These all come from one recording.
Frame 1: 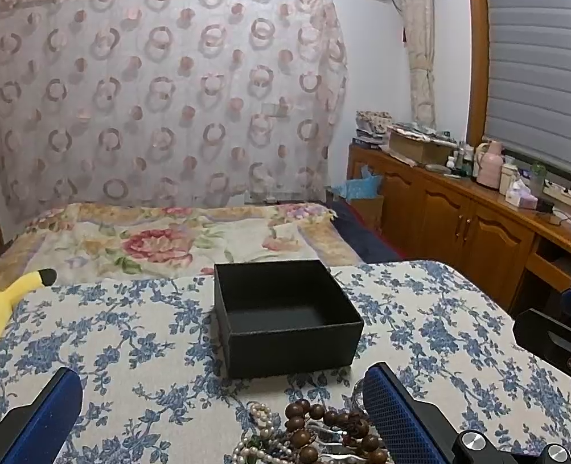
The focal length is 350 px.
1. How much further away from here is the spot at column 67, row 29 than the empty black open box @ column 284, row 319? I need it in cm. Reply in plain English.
Roughly 114 cm farther from the camera.
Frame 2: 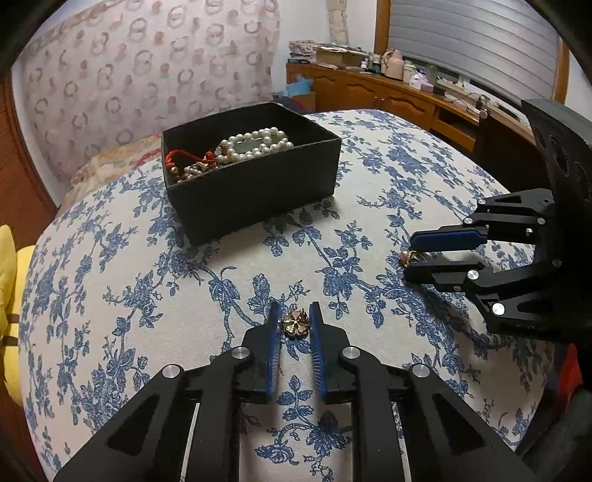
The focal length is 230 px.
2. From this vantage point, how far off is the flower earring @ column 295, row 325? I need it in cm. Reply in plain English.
Its depth is about 13 cm.
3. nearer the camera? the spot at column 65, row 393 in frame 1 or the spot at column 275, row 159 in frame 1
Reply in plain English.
Looks like the spot at column 65, row 393 in frame 1.
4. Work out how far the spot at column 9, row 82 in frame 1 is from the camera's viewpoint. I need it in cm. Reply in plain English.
Approximately 150 cm.
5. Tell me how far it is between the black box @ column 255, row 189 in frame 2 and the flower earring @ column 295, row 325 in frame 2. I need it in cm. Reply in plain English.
approx 9 cm
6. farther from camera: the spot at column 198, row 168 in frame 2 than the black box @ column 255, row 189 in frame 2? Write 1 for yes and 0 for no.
1
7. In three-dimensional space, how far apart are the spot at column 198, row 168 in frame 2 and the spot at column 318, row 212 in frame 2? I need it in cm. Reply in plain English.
13 cm
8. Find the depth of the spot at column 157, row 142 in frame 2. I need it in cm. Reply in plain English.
96 cm from the camera.
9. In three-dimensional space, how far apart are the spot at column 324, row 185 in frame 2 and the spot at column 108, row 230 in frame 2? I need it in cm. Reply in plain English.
The distance is about 22 cm.
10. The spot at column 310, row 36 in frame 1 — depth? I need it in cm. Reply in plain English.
Looks like 207 cm.
